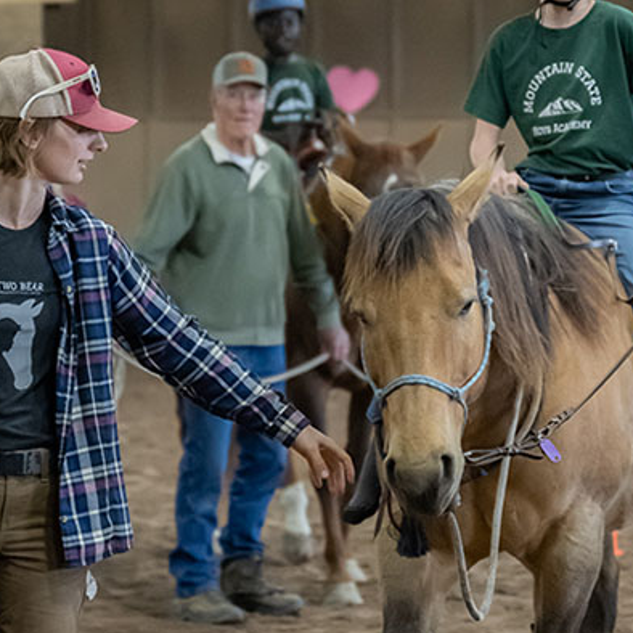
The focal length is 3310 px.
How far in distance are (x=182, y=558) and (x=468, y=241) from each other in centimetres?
616

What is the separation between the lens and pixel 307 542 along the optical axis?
1497cm

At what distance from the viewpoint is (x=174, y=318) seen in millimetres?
6515

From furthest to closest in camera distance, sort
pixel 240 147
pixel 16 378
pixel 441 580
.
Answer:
pixel 240 147
pixel 441 580
pixel 16 378

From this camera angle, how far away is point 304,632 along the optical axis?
12.2m

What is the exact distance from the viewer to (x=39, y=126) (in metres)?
5.93

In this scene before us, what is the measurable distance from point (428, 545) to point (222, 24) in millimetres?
25505

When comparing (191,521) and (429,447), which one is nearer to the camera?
(429,447)

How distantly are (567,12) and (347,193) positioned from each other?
1.42 meters

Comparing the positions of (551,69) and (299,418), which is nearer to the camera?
(299,418)

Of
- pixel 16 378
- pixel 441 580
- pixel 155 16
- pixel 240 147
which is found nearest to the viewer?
pixel 16 378

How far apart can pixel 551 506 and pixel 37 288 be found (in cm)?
179

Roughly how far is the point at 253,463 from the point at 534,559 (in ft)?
17.2

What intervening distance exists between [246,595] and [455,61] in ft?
66.2

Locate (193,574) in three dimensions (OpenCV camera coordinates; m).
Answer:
(-0.48, 1.00, 12.84)

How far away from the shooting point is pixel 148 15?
3249cm

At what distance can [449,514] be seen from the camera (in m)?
7.18

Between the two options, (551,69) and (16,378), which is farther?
(551,69)

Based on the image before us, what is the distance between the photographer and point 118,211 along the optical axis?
32.7m

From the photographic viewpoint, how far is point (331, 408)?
25.2 metres

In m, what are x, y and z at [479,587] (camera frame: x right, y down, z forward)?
(0.63, 1.04, 12.70)

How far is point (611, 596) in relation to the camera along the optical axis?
9.14 metres

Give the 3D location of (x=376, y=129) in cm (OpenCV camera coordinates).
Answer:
(59, -184, 3258)
